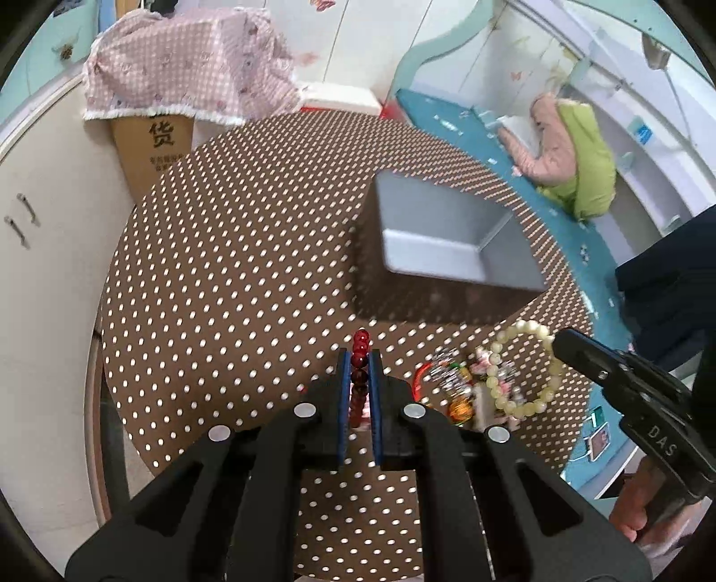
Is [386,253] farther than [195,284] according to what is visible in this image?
No

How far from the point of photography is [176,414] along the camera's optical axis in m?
0.138

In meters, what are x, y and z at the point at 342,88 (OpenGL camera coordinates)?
(-0.088, 1.073, -1.185)

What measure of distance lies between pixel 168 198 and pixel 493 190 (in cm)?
43.8

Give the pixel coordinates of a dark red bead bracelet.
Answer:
(360, 348)

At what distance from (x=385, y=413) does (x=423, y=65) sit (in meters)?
1.697

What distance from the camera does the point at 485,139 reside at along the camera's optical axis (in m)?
1.203

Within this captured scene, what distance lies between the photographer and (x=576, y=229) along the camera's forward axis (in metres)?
1.044

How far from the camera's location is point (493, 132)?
4.222 feet

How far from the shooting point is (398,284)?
16.6 cm

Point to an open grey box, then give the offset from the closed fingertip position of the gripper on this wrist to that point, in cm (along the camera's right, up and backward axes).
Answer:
[448,237], offset (9.3, 8.7, -14.0)

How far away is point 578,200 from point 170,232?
152.2cm

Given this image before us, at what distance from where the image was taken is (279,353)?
180mm

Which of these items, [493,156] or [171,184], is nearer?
[171,184]

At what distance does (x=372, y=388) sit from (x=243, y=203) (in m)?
0.220

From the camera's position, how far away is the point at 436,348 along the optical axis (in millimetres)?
215

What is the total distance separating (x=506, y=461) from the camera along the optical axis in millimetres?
54

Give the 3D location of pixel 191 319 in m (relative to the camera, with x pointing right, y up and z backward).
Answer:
(-0.122, -0.023, -0.173)

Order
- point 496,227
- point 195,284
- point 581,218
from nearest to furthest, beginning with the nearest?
point 195,284
point 496,227
point 581,218
